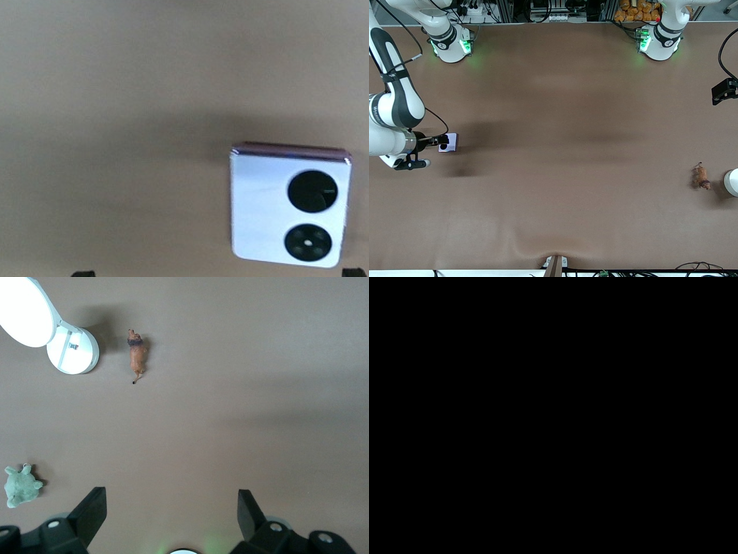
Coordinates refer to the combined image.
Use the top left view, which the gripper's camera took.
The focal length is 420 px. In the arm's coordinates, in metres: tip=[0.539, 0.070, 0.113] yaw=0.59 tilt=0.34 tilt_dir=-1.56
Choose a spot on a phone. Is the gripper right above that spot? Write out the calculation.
Phone: at (266, 207)
Going straight down, the gripper lands at: (259, 155)
Offset right in the picture ~ 0.004 m
Offset up in the picture ~ -0.039 m
Picture right, in the arm's axes = (cos(yaw), sin(yaw)) = (cos(0.59), sin(0.59)) = (0.831, 0.556)
Picture up, in the arm's axes = (-sin(yaw), cos(yaw)) = (-0.556, 0.831)
Move = offset right * picture right + offset up * picture up = 0.004 * (0.831, 0.556) + (-0.039) * (-0.556, 0.831) = (0.025, -0.030) m
Target = tip + move = (0.539, 0.070) + (0.025, -0.030) = (0.564, 0.040) m
Distance to move = sqrt(0.025**2 + (-0.030)**2) = 0.039 m
Lined up (within 0.02 m)? 0.039 >= 0.02, so no
